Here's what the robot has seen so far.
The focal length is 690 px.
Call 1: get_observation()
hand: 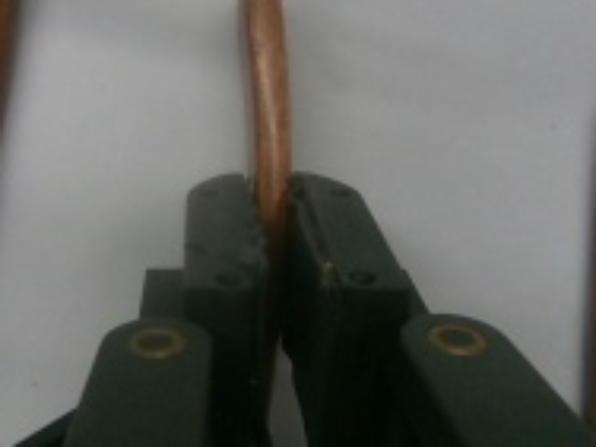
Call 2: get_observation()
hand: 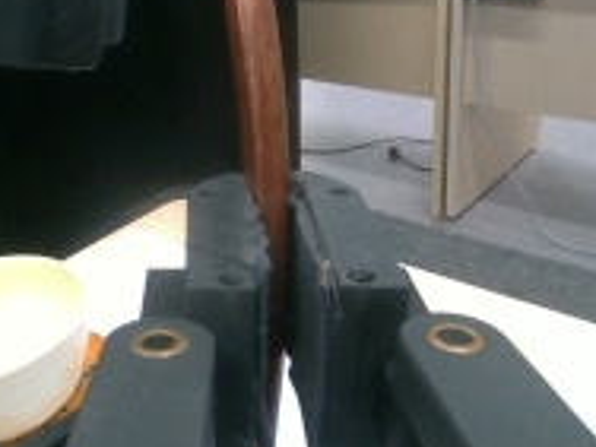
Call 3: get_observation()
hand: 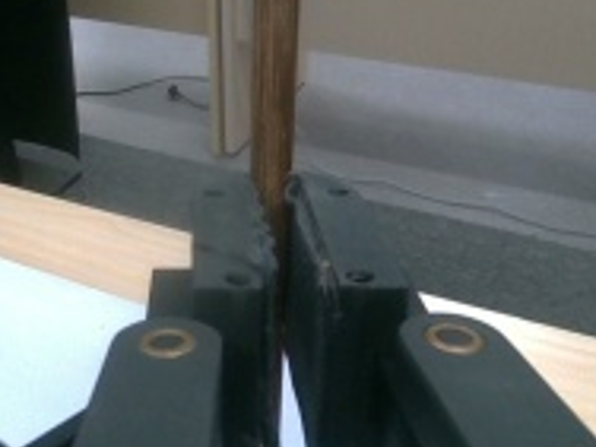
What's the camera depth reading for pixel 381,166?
About 186.4 centimetres from the camera.

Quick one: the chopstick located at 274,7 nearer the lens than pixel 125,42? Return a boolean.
true

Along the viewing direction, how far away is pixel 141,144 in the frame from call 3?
The depth is 190.1 centimetres.

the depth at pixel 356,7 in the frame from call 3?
152.9 centimetres or so.

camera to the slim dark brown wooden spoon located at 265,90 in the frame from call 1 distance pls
Depth: 10.7 centimetres.

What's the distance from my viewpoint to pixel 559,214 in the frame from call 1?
Maybe 11.8 centimetres.

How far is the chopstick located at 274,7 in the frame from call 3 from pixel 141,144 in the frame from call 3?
Around 188.5 centimetres, point to point.

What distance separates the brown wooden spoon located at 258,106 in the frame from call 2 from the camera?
That's 8.3 centimetres.

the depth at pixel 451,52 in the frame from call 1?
11.5 centimetres from the camera.

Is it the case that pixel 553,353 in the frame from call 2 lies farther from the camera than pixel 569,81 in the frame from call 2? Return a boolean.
false

